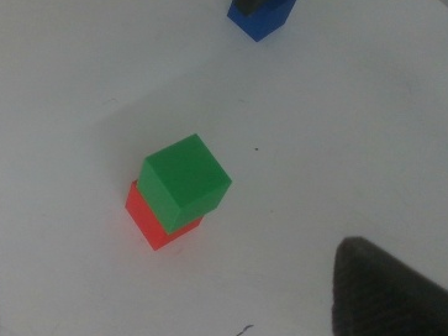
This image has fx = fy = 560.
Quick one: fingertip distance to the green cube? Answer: 0.311 m
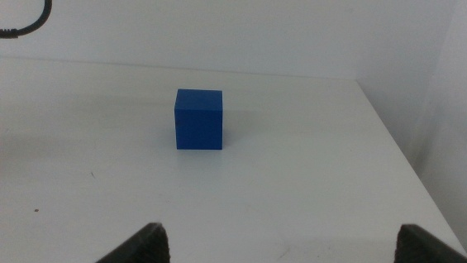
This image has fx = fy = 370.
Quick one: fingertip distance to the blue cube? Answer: 0.323 m
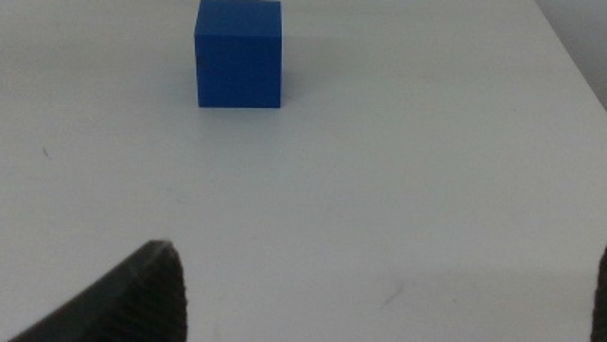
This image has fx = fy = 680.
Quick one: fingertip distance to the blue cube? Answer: 0.323 m
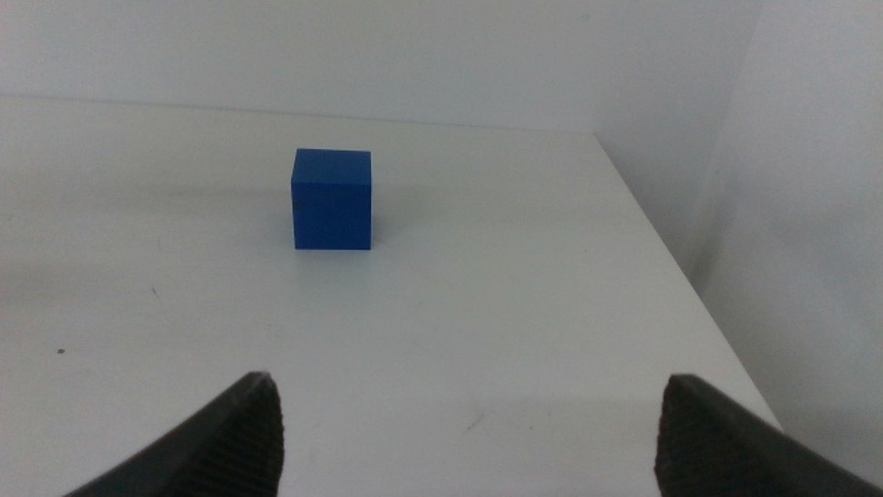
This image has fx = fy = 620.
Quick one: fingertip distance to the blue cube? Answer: 0.323 m
